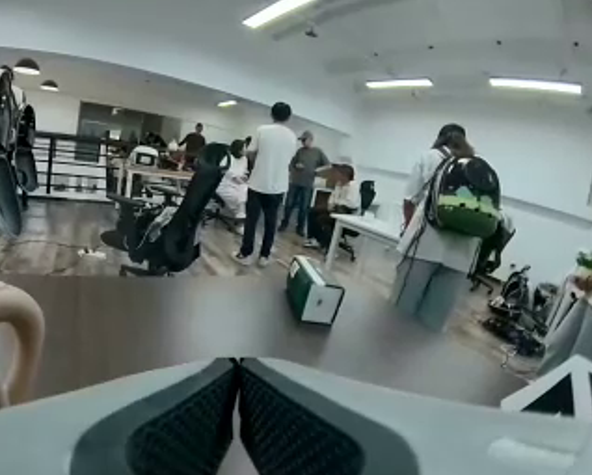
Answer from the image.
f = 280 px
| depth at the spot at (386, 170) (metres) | 5.63 |
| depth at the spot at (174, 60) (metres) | 3.49 |
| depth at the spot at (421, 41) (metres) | 3.79 |
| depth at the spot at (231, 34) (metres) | 3.83 |
